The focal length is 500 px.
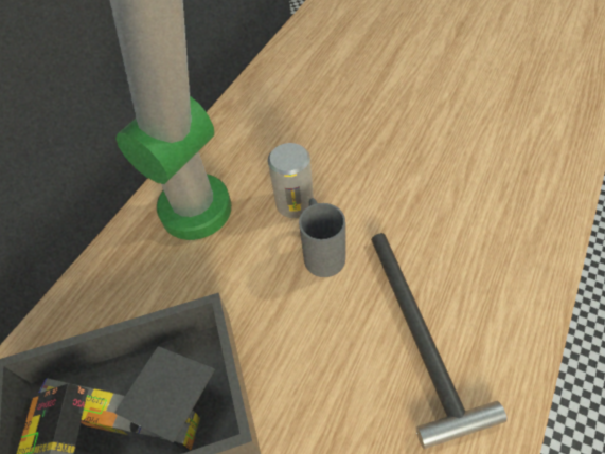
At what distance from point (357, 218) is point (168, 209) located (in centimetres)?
31.6

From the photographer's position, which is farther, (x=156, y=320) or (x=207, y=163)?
(x=207, y=163)

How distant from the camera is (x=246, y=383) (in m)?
0.704

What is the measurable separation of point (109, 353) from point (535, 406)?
22.85 inches

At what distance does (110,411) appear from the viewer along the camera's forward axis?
652mm

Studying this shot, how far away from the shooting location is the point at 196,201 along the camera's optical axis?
804 mm

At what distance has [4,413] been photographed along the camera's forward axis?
2.094 ft

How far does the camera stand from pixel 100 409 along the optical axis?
2.146 ft

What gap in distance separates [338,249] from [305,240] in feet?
0.169

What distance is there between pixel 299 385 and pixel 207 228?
0.292 meters

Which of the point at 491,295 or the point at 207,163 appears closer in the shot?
the point at 491,295

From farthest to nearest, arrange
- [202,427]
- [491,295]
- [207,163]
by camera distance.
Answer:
[207,163] → [491,295] → [202,427]

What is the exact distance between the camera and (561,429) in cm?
133.3

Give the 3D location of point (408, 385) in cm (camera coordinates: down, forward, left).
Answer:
(21.4, 68.7, -14.3)

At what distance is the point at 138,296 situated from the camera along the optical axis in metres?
0.792

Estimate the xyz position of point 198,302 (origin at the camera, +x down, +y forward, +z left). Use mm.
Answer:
(103, 696, 142)

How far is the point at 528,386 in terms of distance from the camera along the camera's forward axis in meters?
0.675
